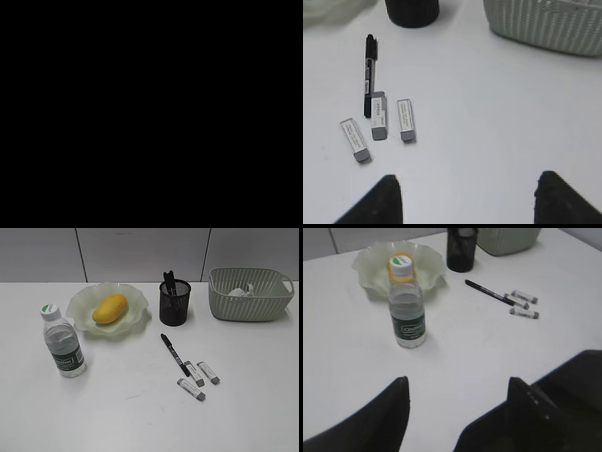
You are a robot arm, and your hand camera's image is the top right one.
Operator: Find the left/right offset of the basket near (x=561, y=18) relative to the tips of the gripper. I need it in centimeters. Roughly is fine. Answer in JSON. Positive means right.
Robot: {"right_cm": 12}
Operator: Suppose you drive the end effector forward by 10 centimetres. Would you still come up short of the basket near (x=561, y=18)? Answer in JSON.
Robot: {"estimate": true}
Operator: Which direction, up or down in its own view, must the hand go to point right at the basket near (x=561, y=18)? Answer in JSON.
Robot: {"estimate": "up"}
